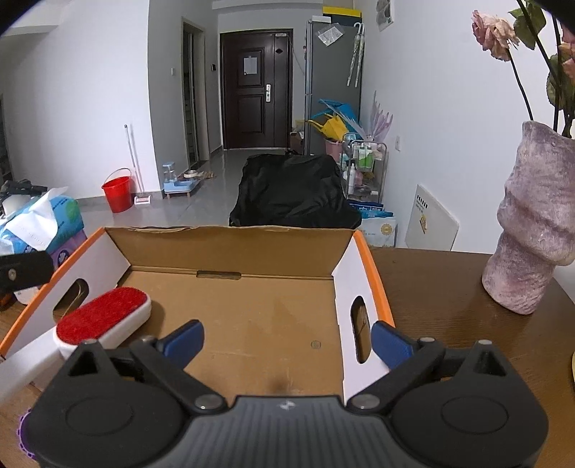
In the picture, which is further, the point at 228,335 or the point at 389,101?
the point at 389,101

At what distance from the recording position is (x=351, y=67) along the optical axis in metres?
2.12

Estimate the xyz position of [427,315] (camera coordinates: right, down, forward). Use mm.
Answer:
(163, 65, 280)

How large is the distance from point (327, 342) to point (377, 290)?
0.255 feet

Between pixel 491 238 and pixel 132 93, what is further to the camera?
pixel 132 93

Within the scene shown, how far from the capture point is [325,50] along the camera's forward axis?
2032mm

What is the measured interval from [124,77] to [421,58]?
248.2cm

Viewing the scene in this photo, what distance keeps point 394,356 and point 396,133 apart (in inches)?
67.40

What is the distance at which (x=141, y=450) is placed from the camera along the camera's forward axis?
0.04m

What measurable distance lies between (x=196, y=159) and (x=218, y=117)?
1150mm

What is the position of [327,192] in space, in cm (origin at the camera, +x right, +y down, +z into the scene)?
(19.2, -33.3, 129.5)

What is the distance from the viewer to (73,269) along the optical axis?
23.7 centimetres

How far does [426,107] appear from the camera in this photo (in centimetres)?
101.8

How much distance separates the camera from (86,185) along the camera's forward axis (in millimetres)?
2349

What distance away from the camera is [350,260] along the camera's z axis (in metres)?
0.28

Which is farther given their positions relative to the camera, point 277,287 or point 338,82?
point 338,82

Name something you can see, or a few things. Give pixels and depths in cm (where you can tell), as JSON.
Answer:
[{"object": "red lint brush", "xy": [102, 319], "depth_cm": 19.4}, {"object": "cardboard box", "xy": [230, 252], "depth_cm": 31.5}, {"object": "vase", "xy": [536, 230]}]

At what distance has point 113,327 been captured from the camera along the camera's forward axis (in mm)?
194
